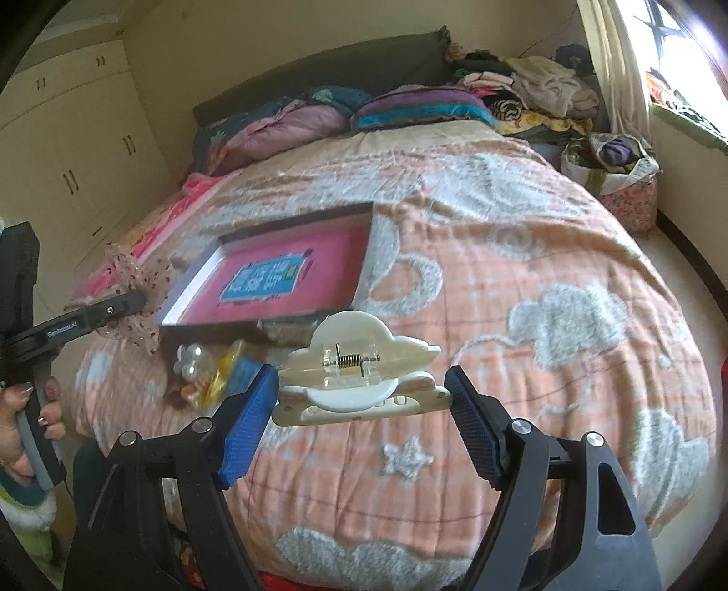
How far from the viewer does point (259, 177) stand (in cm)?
82.8

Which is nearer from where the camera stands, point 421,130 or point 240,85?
point 421,130

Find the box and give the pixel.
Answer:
(364,254)

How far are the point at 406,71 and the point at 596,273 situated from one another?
6.401 ft

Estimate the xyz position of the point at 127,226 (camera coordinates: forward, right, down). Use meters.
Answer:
(1.827, -2.151, -0.666)

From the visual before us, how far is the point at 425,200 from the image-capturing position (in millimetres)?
424

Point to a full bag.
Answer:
[624,177]

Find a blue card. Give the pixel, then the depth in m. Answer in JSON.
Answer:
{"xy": [245, 371], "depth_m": 0.229}

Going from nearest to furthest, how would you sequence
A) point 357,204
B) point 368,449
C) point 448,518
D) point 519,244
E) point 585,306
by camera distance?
point 448,518 → point 368,449 → point 585,306 → point 519,244 → point 357,204

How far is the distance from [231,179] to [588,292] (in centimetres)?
136.8

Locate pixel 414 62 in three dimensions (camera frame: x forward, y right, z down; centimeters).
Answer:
(138.4, 36.2, -163.3)

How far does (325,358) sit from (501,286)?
0.224 metres

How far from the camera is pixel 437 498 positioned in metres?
0.148

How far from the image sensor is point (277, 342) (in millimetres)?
248

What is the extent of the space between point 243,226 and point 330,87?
3.502 ft

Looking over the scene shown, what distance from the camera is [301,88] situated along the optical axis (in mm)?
1604

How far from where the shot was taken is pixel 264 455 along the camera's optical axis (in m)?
0.197

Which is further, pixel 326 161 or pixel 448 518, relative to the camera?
pixel 326 161

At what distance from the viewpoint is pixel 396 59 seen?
139.9 cm

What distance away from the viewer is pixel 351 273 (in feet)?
1.088
